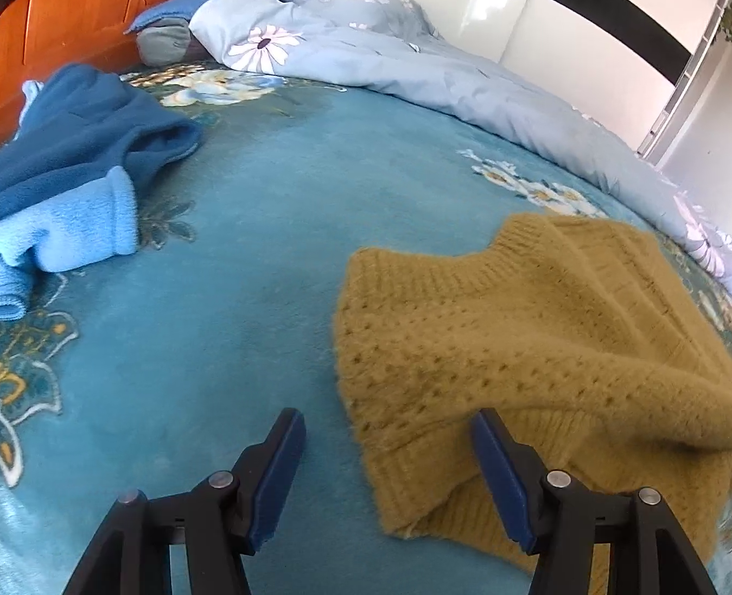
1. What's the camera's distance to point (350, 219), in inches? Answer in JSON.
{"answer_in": 8.7}
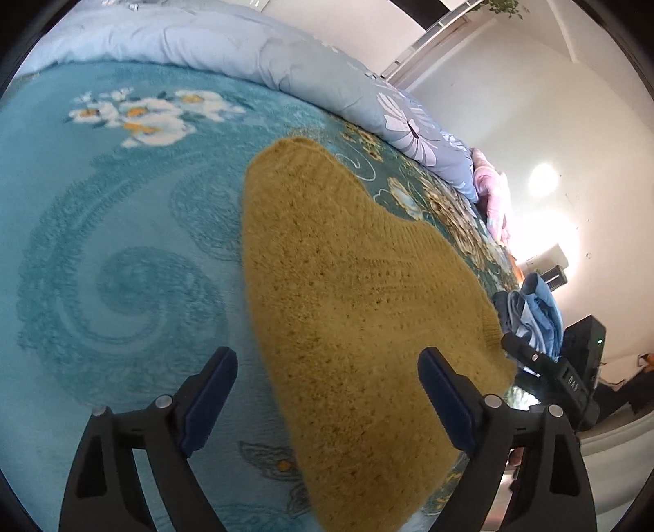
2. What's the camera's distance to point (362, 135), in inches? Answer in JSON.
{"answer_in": 16.1}
